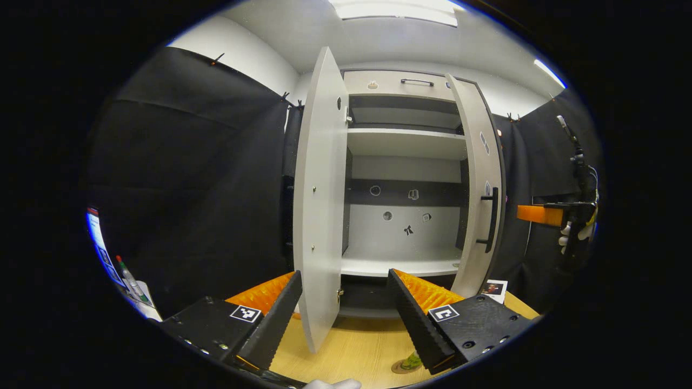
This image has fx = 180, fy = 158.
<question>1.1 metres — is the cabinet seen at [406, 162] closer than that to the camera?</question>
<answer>Yes.</answer>
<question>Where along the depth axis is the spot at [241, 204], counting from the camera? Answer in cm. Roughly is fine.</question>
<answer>Roughly 81 centimetres.</answer>
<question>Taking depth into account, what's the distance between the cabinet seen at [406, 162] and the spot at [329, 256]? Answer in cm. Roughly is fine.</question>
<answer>Roughly 55 centimetres.</answer>
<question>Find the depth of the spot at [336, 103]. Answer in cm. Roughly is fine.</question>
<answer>Roughly 34 centimetres.</answer>
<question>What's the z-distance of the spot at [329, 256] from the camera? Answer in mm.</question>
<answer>Roughly 326 millimetres.</answer>
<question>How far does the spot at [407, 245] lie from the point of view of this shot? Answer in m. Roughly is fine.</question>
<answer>Roughly 0.67 metres.</answer>
